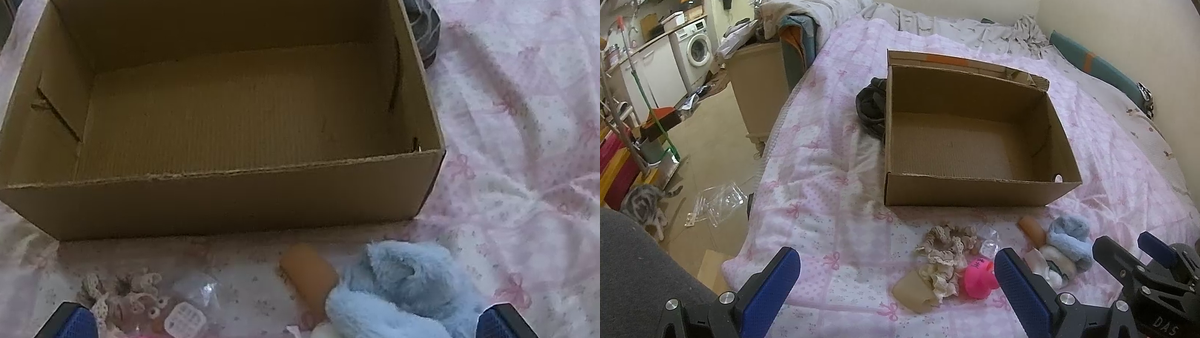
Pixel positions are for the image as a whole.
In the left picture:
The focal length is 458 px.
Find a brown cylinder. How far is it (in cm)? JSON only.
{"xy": [309, 276], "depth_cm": 26.5}
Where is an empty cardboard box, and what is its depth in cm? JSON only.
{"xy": [219, 102], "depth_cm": 38.9}
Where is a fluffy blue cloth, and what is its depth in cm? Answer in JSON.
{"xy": [406, 309], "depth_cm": 21.1}
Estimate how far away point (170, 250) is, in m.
0.307
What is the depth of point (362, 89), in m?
0.384
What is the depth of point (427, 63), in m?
0.439
